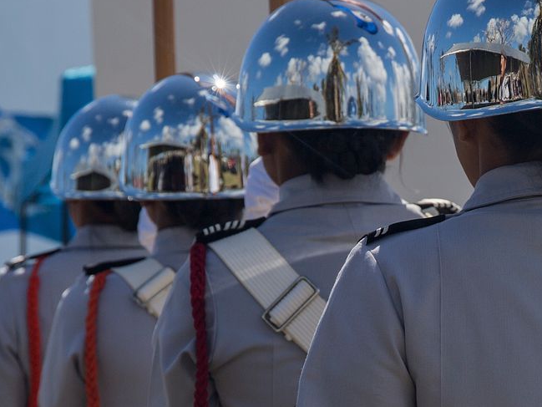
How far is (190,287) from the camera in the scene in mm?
3456

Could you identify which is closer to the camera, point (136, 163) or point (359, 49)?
point (359, 49)

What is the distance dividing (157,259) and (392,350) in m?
2.31

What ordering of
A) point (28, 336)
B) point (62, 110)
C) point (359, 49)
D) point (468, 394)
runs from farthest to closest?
point (62, 110)
point (28, 336)
point (359, 49)
point (468, 394)

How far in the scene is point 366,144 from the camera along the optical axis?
3760 mm

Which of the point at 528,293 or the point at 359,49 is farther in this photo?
the point at 359,49

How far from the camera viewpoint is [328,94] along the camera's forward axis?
374 cm

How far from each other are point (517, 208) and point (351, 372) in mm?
303

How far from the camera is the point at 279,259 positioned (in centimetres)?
349

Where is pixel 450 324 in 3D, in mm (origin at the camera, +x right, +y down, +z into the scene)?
(200, 135, 2397)

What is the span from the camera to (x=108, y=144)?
6.20m

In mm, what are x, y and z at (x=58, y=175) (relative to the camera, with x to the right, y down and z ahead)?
(-607, -81, 6157)

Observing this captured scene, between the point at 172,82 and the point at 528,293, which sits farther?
the point at 172,82

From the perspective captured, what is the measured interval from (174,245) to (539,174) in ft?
7.29

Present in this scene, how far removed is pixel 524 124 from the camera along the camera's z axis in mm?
2589

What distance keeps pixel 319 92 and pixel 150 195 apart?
1130mm

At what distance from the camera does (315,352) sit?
8.07 feet

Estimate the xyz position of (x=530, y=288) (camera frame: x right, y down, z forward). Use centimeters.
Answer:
(29, 10, 242)

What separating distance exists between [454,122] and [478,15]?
16 cm

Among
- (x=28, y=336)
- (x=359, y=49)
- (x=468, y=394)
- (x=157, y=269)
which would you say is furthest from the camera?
(x=28, y=336)

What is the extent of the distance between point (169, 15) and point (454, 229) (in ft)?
16.2

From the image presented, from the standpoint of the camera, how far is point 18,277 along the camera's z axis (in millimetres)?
5782

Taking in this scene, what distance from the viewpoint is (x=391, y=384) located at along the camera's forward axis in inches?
93.8
